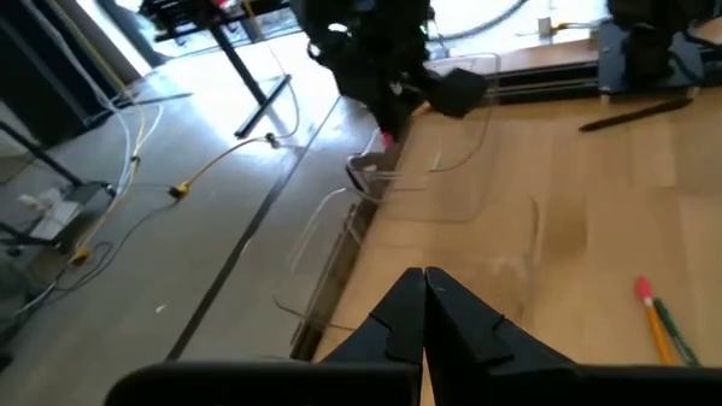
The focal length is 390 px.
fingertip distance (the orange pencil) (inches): 14.8
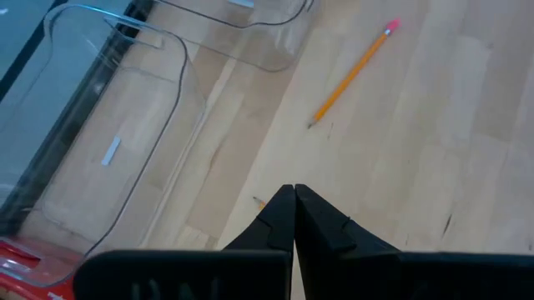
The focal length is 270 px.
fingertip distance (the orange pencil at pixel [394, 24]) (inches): 14.7
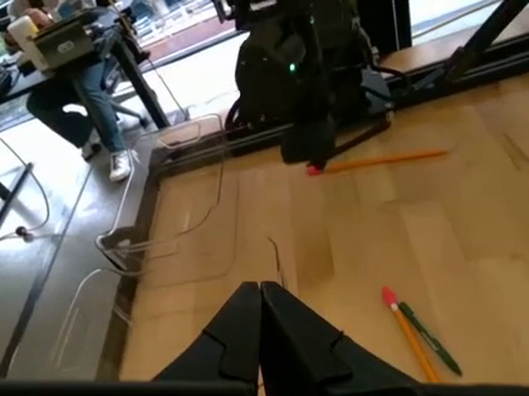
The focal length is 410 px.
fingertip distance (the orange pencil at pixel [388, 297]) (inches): 14.9
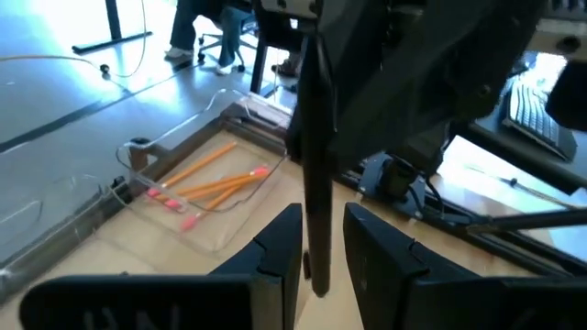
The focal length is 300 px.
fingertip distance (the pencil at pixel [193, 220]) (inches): 14.5
